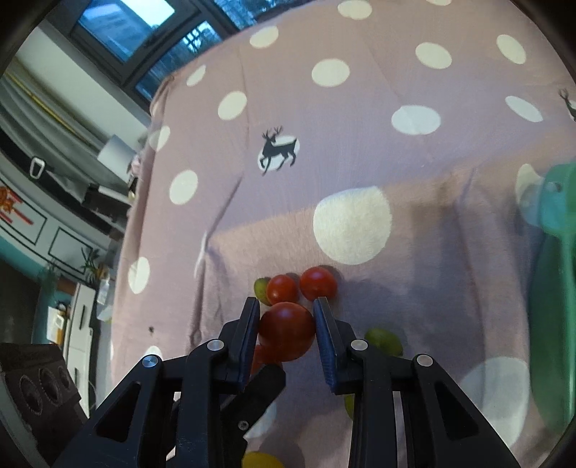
- Do you think point [444, 246] or point [294, 153] is closer to the camera?
- Closer: point [444, 246]
- At what distance from the camera does point [236, 81] appear (centimeters)?
- About 35.6 centimeters.
- Could you figure out which of point [363, 316] and point [310, 192] is farther away?
- Probably point [310, 192].
